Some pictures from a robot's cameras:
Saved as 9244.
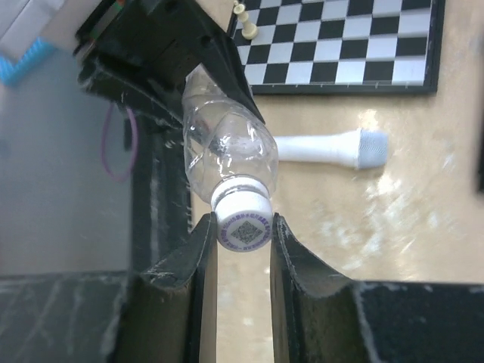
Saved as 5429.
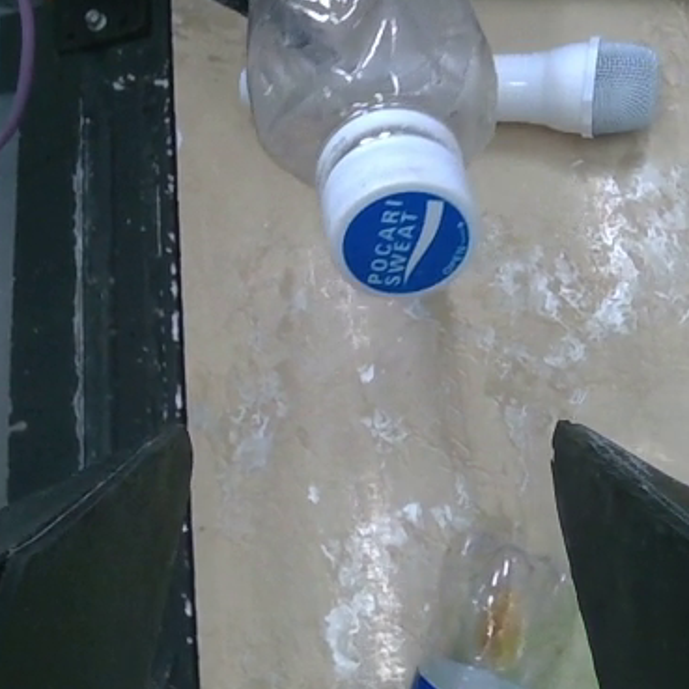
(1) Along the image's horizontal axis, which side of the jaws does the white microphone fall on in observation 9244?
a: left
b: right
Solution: b: right
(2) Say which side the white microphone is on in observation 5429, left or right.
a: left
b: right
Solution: b: right
